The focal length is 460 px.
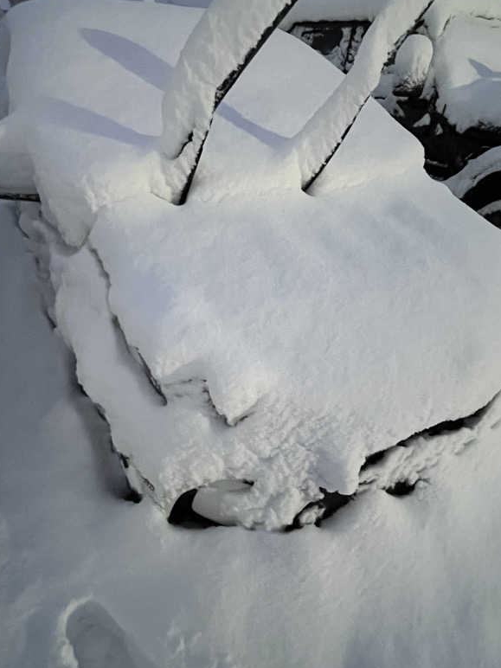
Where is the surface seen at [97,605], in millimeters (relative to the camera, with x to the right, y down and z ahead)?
(-360, 638, 1119)

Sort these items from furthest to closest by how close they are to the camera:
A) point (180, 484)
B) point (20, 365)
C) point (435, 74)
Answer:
point (435, 74), point (20, 365), point (180, 484)

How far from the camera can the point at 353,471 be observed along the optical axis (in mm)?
1089

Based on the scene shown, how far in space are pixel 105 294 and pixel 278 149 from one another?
2.52ft

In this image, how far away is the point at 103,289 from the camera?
1.27 metres

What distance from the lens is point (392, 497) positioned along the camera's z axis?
128cm

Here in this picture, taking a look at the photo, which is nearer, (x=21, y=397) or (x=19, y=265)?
(x=21, y=397)

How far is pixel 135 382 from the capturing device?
1.17 metres

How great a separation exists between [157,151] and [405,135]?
1.16 m

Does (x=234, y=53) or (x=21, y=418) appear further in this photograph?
(x=21, y=418)

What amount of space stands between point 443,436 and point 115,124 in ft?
4.52

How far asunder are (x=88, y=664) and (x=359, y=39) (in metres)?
4.59

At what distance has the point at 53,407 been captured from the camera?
1.50 m

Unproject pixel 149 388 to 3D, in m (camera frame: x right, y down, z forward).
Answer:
(-0.25, 0.14, 1.15)

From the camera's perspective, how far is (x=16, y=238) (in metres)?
2.17

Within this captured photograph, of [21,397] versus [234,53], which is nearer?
[234,53]

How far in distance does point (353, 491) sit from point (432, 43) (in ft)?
12.6

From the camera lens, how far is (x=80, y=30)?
1.80 m

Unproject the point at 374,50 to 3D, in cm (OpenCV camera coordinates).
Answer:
(40, -92, 146)

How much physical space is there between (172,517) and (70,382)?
607mm

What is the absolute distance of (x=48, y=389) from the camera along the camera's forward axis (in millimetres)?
1561

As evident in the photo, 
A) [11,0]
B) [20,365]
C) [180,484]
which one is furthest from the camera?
[11,0]

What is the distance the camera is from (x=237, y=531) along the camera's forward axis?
47.2 inches
